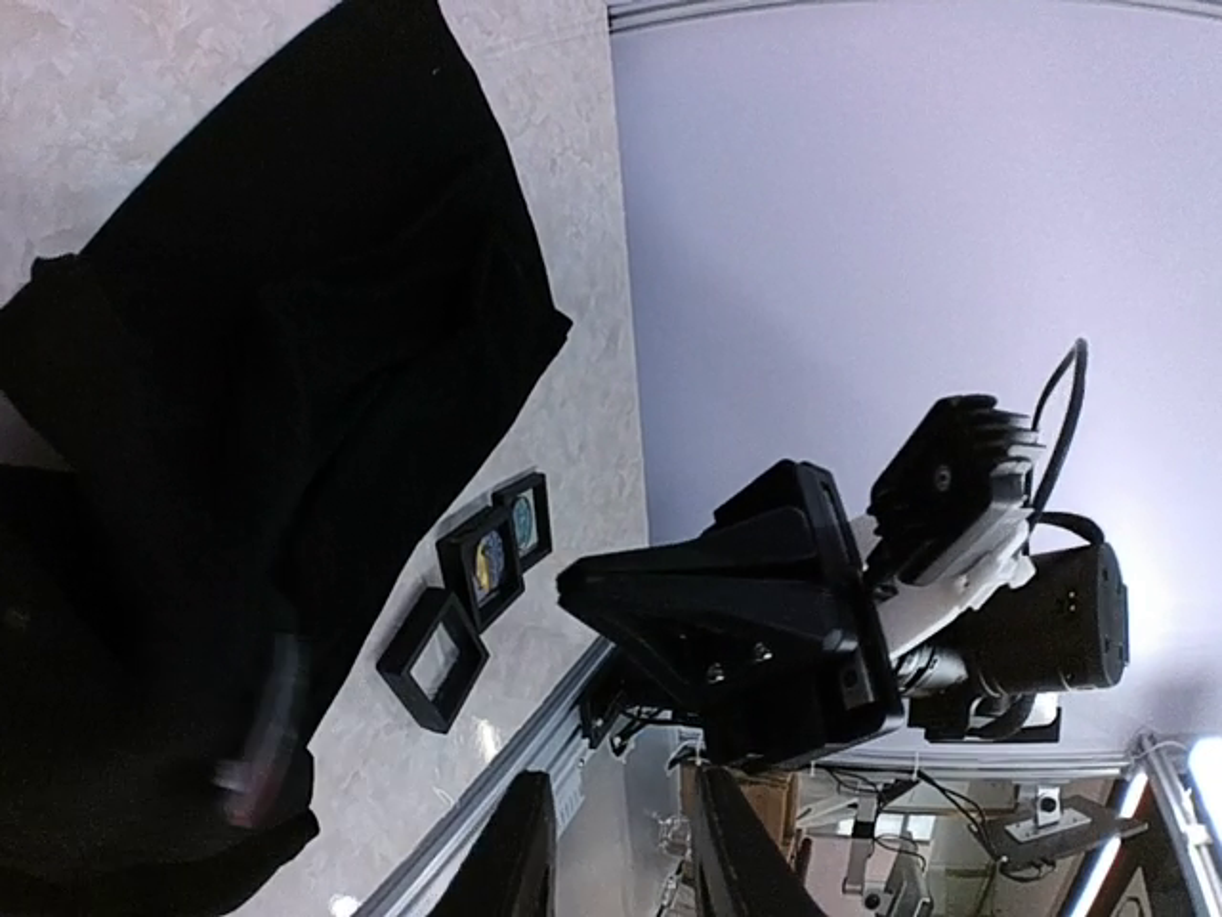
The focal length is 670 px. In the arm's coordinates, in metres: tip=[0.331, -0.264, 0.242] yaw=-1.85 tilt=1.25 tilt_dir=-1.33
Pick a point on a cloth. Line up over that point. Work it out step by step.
Cloth: pixel (302, 333)
Going straight down, the gripper lands at: (37, 613)
Gap right in the image ≈ 0.137 m
Gap up in the image ≈ 0.124 m
Image right, in the arm's axes = (cos(yaw), sin(yaw)) = (cos(-1.85), sin(-1.85)) = (-0.276, -0.961)
Image up, in the arm's axes = (-sin(yaw), cos(yaw)) = (0.961, -0.276)
Move = gap right × image right + gap up × image up = 0.137 × (-0.276, -0.961) + 0.124 × (0.961, -0.276) = (0.081, -0.166) m
New position = tip + move = (0.331, -0.264) + (0.081, -0.166) = (0.412, -0.430) m
Length of the move = √(0.081² + (-0.166)²) = 0.185 m
Lined up to begin with (within 0.02 m)? 0.185 ≥ 0.02, so no
